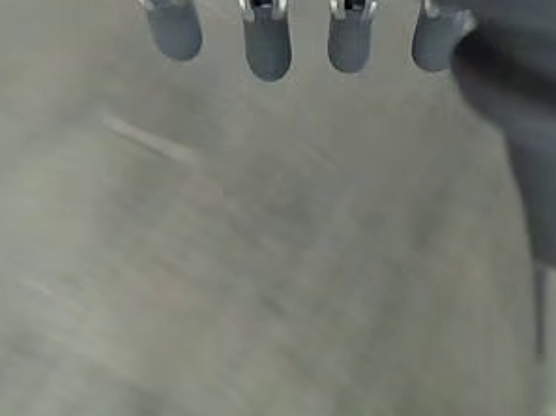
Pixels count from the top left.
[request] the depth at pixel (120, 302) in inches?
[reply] 23.3
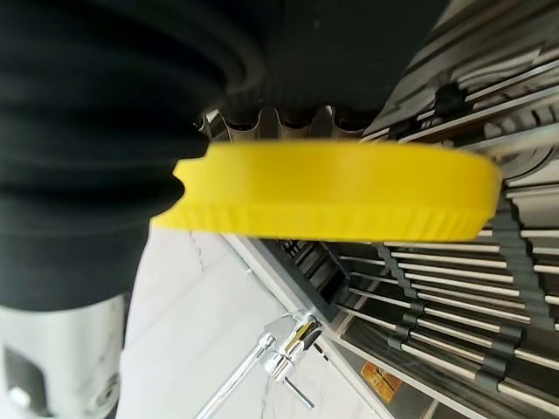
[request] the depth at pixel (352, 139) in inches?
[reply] 4.3
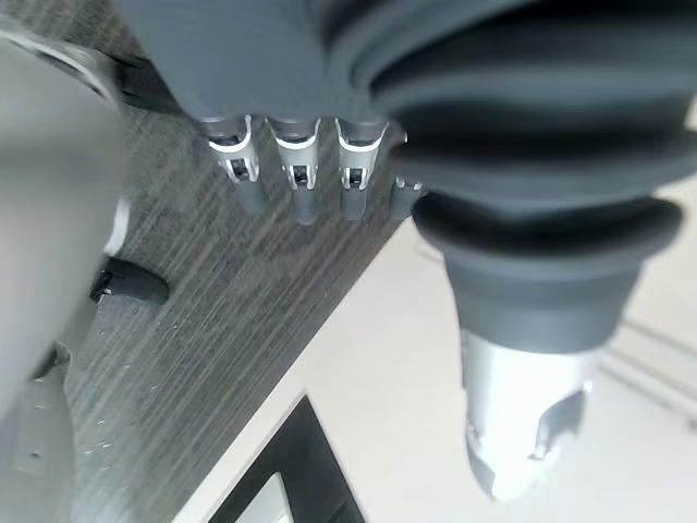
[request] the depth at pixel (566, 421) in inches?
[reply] 2.5
